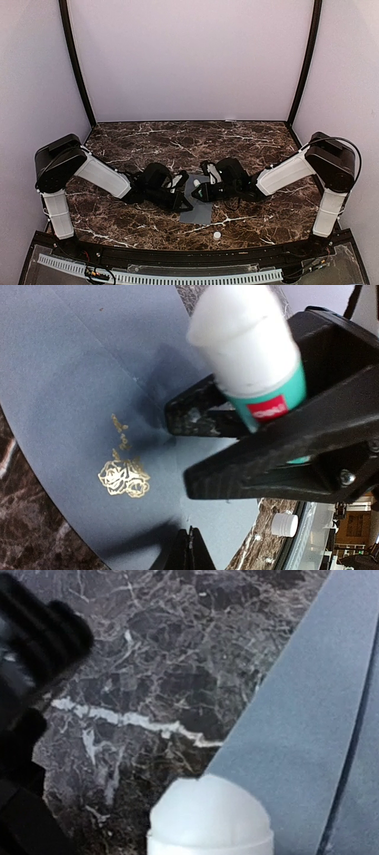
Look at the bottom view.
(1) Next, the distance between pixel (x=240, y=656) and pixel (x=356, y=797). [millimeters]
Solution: around 66 millimeters
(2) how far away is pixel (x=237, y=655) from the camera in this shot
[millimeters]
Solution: around 140 millimeters
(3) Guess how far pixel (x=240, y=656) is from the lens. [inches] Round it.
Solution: around 5 inches
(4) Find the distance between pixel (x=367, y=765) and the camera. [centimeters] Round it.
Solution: around 10 centimeters
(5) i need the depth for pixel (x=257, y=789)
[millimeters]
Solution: around 120 millimeters
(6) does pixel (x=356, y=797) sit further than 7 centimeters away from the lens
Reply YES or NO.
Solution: YES
